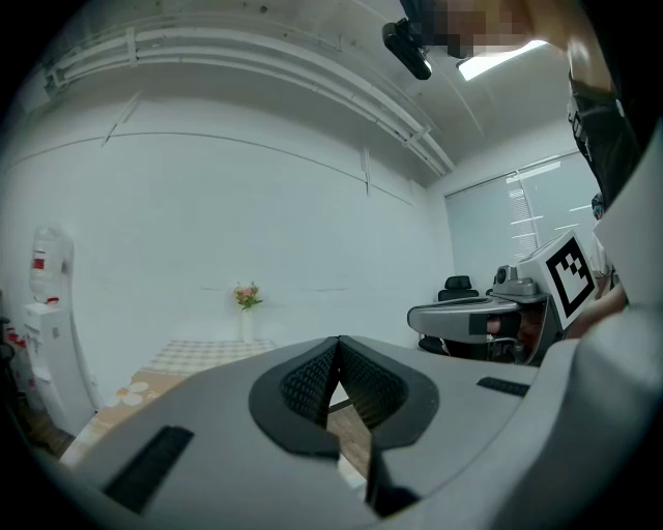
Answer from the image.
Q: Going by depth from the camera, is the point at (365, 312) the nearer one relative to the point at (316, 262)? (Y/N)
A: N
Q: Estimate the camera's range to the point at (286, 255). (in feet) Round it. Write numbers in words.
A: three feet
Q: Which one is deeper in the image, the point at (457, 211) or the point at (387, 129)?
A: the point at (457, 211)
Q: Estimate the real-world distance between the point at (387, 129) and the point at (316, 262). (in feet) Round it. Write numbers in words.
A: five feet
Q: Compute the depth of the point at (356, 178) in camera coordinates. (in feet) Round it. Write numbers in words.
A: five feet
Q: Estimate how far from the lens the point at (310, 245) is. (in feet) Round it. Write numbers in words.
A: four feet
